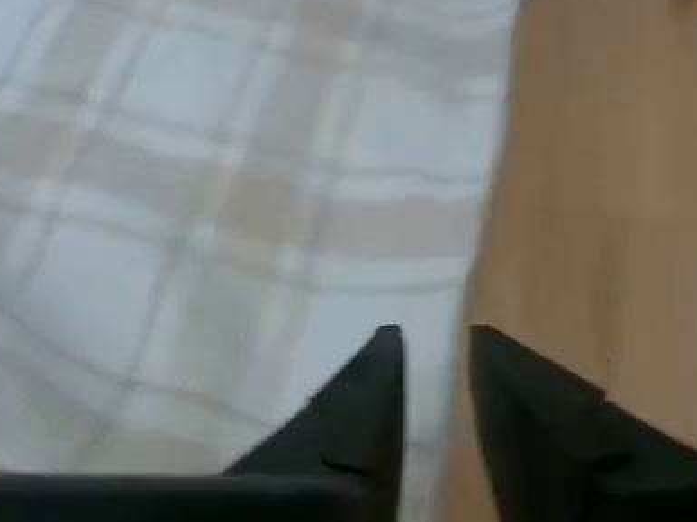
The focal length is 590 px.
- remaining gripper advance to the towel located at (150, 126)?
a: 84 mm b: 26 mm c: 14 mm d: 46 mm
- a: 84 mm
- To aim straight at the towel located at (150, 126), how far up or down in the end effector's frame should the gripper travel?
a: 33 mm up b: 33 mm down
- a: 33 mm up
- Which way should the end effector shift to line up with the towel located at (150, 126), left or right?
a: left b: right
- a: left
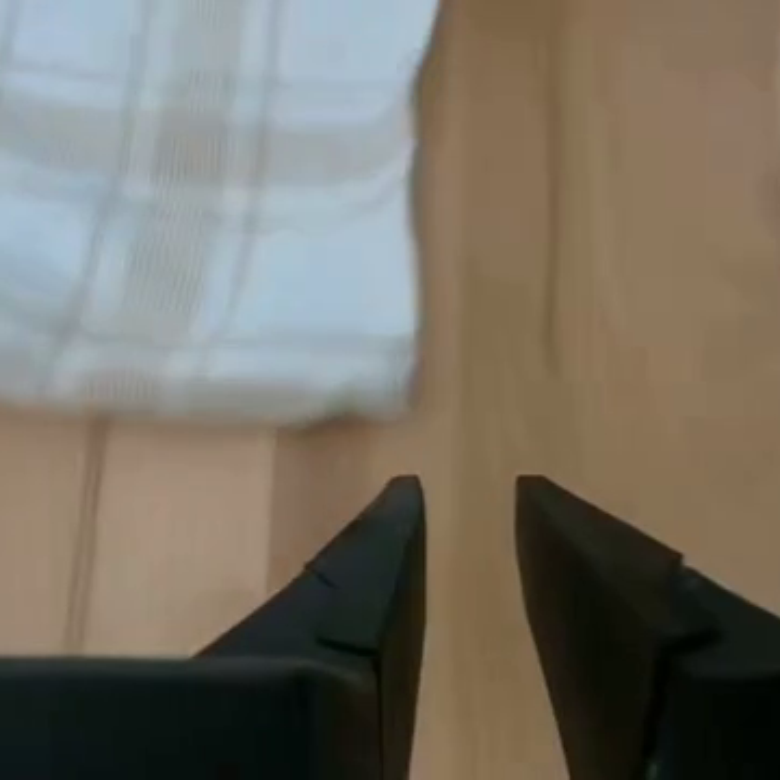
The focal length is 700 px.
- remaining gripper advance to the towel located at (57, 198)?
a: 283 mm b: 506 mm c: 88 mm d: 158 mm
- c: 88 mm
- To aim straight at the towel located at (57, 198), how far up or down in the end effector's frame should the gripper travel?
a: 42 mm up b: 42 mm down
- a: 42 mm up
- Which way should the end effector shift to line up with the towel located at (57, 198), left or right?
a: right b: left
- b: left
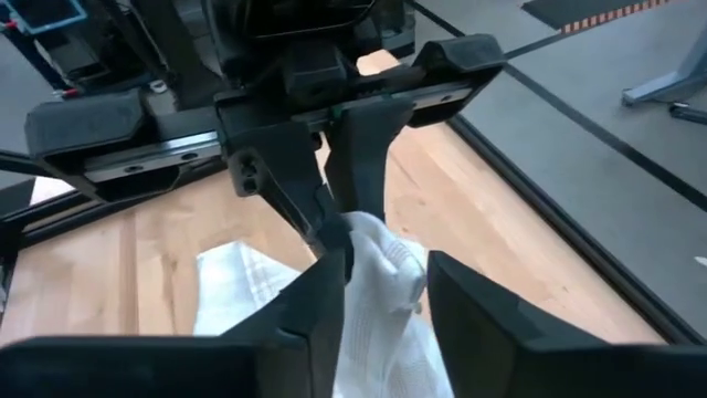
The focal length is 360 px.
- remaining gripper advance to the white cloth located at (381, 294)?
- 10 mm.
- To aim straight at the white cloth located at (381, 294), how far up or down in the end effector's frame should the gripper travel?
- 18 mm down.
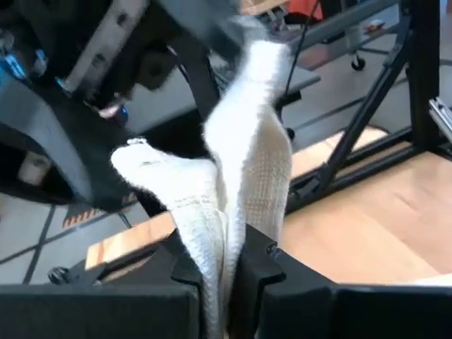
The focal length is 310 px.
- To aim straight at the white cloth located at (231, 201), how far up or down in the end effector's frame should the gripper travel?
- 19 mm up.
